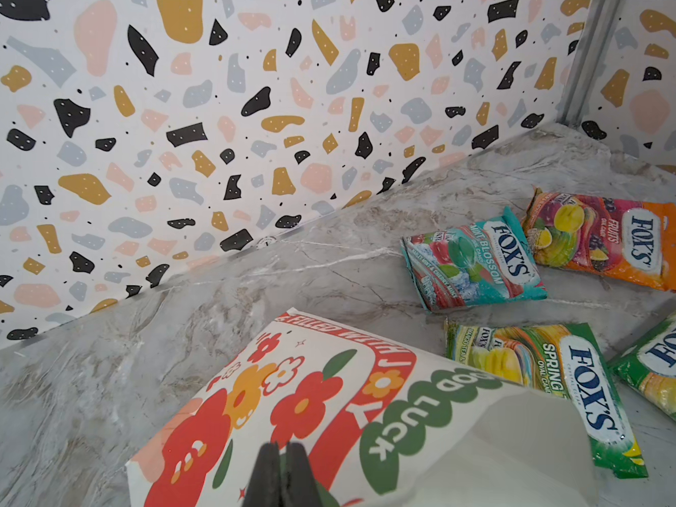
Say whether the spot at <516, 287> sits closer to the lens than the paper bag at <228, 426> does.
No
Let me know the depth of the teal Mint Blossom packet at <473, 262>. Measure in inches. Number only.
18.0
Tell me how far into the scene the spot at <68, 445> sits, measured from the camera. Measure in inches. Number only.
14.8
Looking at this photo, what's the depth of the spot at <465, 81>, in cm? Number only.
61.7
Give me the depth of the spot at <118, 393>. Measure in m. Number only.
0.420
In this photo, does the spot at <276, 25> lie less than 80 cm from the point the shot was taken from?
Yes
